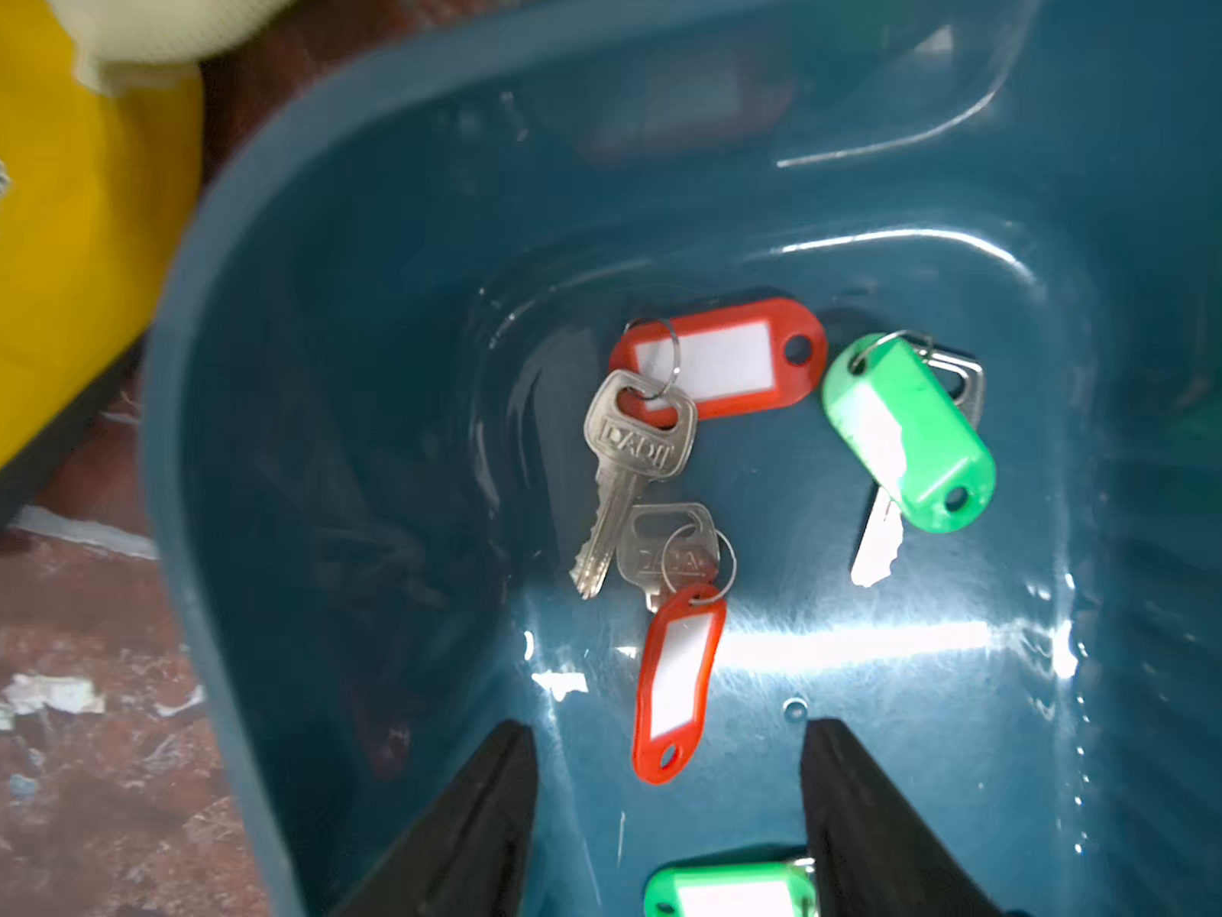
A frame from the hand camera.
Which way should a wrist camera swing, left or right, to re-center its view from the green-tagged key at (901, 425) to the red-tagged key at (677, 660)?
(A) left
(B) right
(A) left
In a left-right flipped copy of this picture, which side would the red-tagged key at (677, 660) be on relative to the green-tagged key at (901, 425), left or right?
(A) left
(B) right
(B) right
